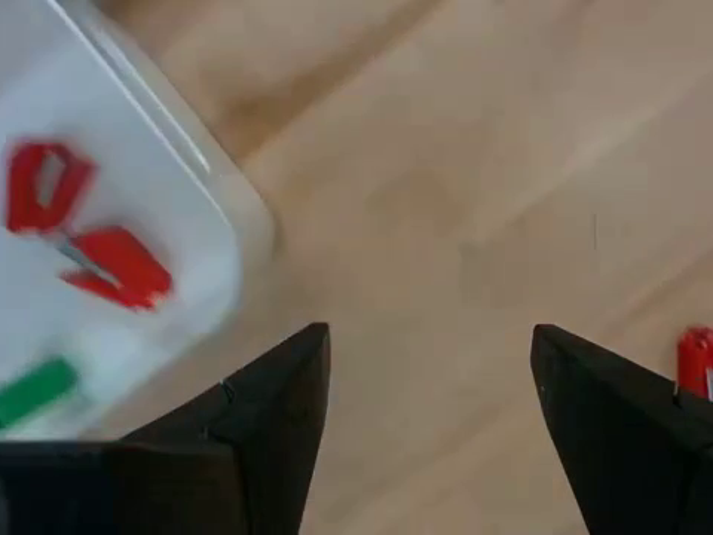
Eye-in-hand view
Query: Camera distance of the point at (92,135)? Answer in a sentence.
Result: The camera depth at the point at (92,135) is 0.216 m.
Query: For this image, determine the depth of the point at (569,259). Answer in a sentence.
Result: The distance from the camera to the point at (569,259) is 0.209 m.
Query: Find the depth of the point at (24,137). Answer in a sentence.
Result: The point at (24,137) has a depth from the camera of 0.218 m.
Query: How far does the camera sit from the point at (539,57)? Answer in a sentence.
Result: The point at (539,57) sits 0.198 m from the camera.
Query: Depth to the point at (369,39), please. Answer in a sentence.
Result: The camera sees the point at (369,39) at a depth of 0.203 m.
